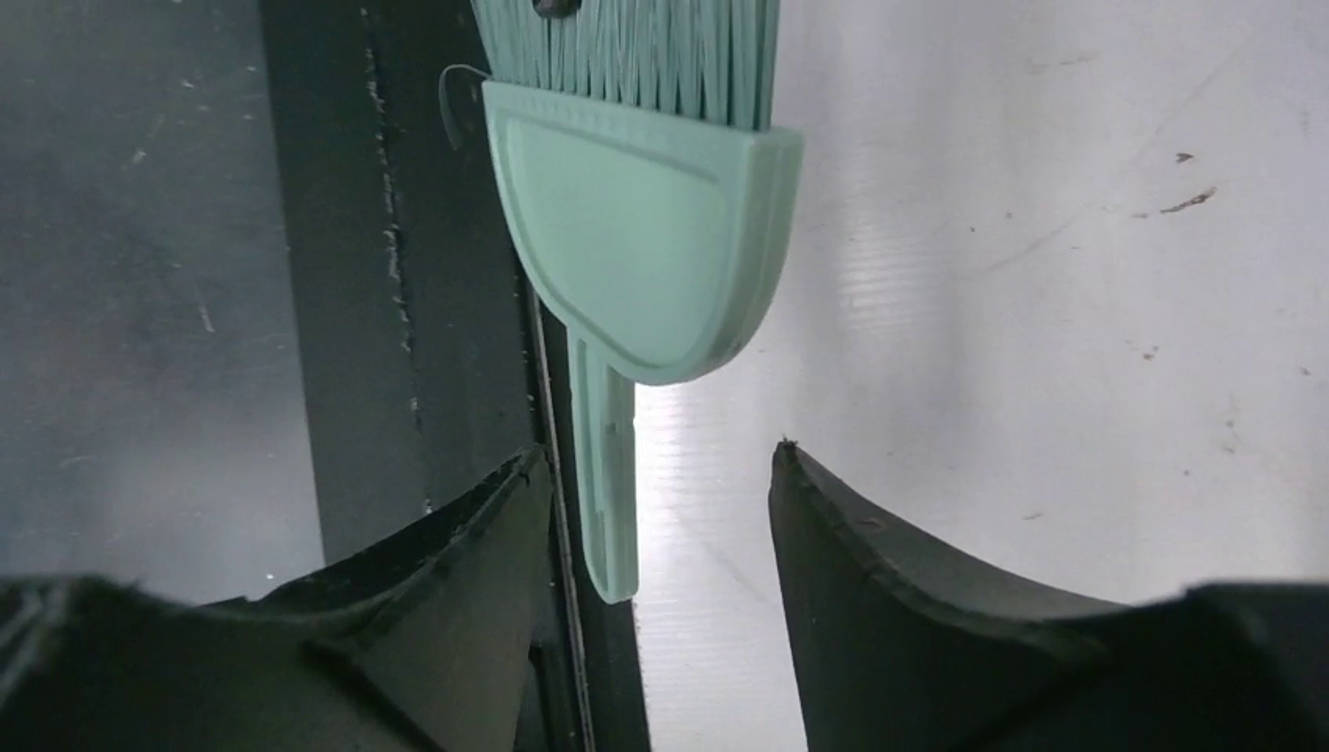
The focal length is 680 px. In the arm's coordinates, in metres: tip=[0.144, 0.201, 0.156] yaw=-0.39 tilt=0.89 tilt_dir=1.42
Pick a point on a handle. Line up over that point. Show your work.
Handle: pixel (602, 390)
Going straight down, the gripper lands at: (756, 417)
Offset right in the picture ≈ -0.013 m
Offset up in the picture ≈ 0.016 m
Picture right, in the arm's axes = (cos(yaw), sin(yaw)) = (cos(-0.39), sin(-0.39)) = (0.925, -0.380)
Picture up, in the arm's axes = (-sin(yaw), cos(yaw)) = (0.380, 0.925)
Move = offset right × picture right + offset up × picture up = -0.013 × (0.925, -0.380) + 0.016 × (0.380, 0.925) = (-0.006, 0.020) m
New position = tip + move = (0.144, 0.201) + (-0.006, 0.020) = (0.138, 0.221) m
Length of the move = √((-0.006)² + 0.020²) = 0.021 m
Lined up before the move (within 0.02 m)? 0.021 ≥ 0.02, so no
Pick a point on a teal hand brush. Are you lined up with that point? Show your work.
Teal hand brush: pixel (648, 163)
Going straight down, the gripper lands at: (756, 417)
Offset right in the picture ≈ 0.010 m (measured in the arm's xy plane; from this camera angle, the point appears left of the landing spot)
Offset up in the picture ≈ 0.054 m
Picture right, in the arm's axes = (cos(yaw), sin(yaw)) = (cos(-0.39), sin(-0.39)) = (0.925, -0.380)
Picture up, in the arm's axes = (-sin(yaw), cos(yaw)) = (0.380, 0.925)
Move = offset right × picture right + offset up × picture up = 0.010 × (0.925, -0.380) + 0.054 × (0.380, 0.925) = (0.030, 0.046) m
New position = tip + move = (0.144, 0.201) + (0.030, 0.046) = (0.174, 0.247) m
Length of the move = √(0.030² + 0.046²) = 0.055 m
Lined up (within 0.02 m)? 0.055 ≥ 0.02, so no
